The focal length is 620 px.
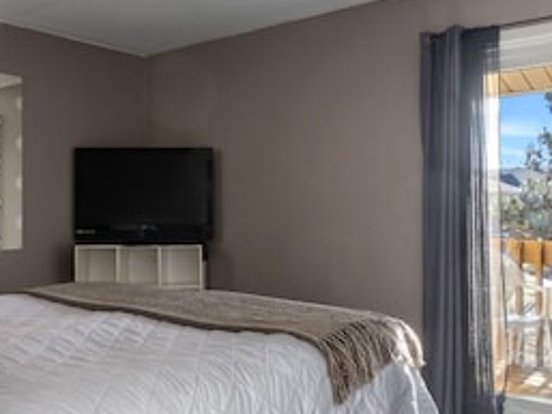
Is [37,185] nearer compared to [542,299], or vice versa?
[542,299]

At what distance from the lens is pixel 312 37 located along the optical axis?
430 centimetres

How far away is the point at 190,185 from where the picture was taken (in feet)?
15.6

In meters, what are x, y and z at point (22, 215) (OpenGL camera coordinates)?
(-1.81, -0.06, -4.48)

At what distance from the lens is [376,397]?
225cm

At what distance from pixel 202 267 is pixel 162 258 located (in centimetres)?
33

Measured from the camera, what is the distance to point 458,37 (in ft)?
11.6

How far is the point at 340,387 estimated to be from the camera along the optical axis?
2055 millimetres

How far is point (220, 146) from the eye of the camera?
4.87m

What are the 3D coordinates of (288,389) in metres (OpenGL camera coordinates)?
(0.04, -0.56, -1.90)

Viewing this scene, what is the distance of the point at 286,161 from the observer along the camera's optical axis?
14.6 ft

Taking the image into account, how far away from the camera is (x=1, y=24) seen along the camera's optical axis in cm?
436

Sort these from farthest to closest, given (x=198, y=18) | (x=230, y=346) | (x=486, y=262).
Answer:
(x=198, y=18) > (x=486, y=262) > (x=230, y=346)

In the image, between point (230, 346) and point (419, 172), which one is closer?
point (230, 346)

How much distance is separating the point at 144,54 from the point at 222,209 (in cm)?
154

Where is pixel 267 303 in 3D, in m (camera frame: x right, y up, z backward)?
(-0.04, -0.42, -2.72)

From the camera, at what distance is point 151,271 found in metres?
4.85

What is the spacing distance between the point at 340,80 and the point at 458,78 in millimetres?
881

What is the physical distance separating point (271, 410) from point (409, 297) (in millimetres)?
2178

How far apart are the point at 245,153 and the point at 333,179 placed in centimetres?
83

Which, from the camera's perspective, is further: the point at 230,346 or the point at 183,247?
the point at 183,247

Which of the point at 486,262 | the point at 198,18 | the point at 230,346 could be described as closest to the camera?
the point at 230,346

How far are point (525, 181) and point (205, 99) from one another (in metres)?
2.55
